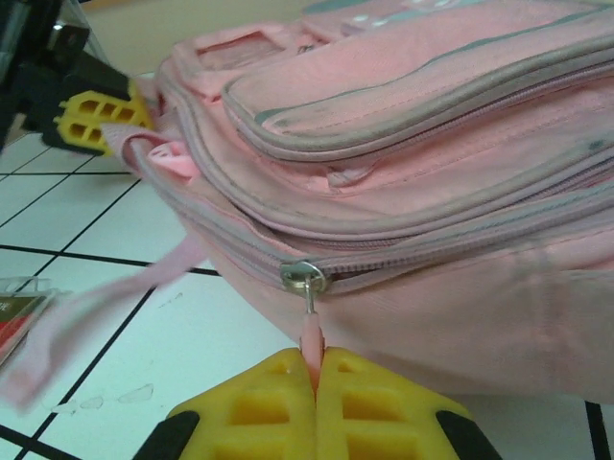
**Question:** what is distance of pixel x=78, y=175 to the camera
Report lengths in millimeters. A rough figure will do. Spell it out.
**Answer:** Three hundred sixty millimetres.

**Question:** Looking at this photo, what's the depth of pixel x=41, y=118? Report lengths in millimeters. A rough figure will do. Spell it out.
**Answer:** Two hundred twenty-nine millimetres.

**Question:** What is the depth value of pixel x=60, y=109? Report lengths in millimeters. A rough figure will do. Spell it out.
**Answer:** Two hundred thirty millimetres.

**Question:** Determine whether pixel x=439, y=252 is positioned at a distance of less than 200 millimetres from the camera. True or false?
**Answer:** True.

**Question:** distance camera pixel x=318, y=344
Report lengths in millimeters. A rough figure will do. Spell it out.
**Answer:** Ninety millimetres.

